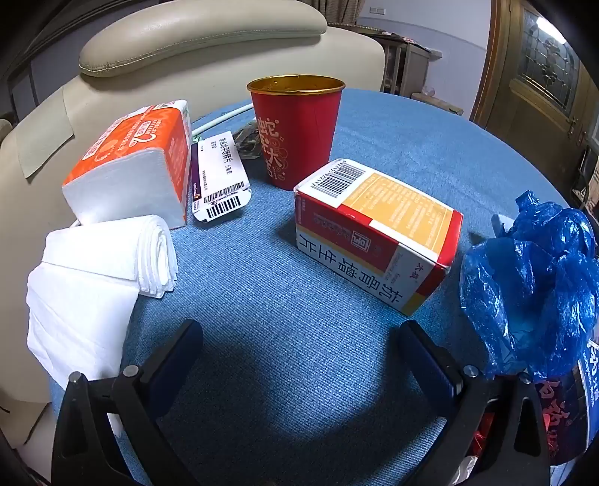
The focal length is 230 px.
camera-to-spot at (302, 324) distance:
11.7 centimeters
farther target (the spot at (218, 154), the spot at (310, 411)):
The spot at (218, 154)
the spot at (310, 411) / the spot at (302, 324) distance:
4.6 centimeters
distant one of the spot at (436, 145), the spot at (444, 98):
The spot at (444, 98)
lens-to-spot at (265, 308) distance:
12.2 centimeters
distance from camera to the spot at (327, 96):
11.7 centimeters
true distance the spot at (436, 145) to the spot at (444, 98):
227.3 centimeters
